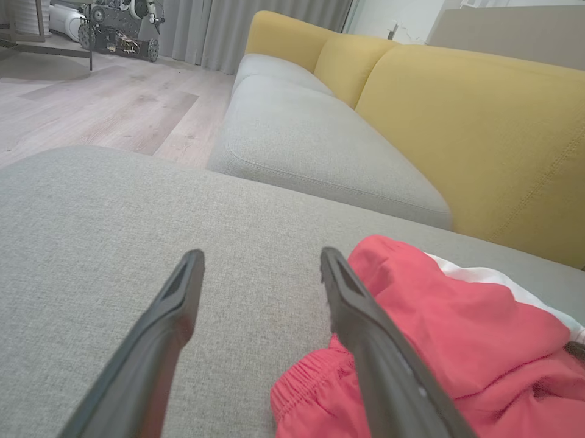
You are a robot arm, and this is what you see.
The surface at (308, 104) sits 104.8 cm from the camera.
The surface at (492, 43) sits 125.0 cm from the camera.
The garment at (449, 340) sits 19.9 cm from the camera.
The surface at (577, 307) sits 38.7 cm from the camera.
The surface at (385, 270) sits 25.1 cm from the camera.
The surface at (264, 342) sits 20.0 cm from the camera.
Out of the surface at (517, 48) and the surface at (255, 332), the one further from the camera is the surface at (517, 48).
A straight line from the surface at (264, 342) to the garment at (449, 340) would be 12.1 cm long.
